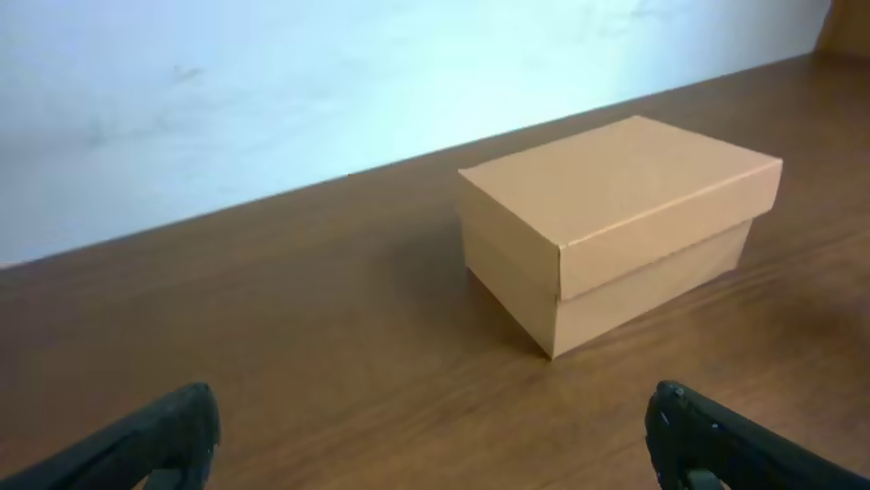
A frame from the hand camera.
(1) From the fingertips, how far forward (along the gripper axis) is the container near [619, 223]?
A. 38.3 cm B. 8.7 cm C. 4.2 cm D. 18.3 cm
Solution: D
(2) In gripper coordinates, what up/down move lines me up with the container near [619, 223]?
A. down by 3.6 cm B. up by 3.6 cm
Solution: A
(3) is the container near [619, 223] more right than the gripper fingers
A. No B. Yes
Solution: B
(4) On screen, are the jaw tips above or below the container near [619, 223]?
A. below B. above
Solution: A
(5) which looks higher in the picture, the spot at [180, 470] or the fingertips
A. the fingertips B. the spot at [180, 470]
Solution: A
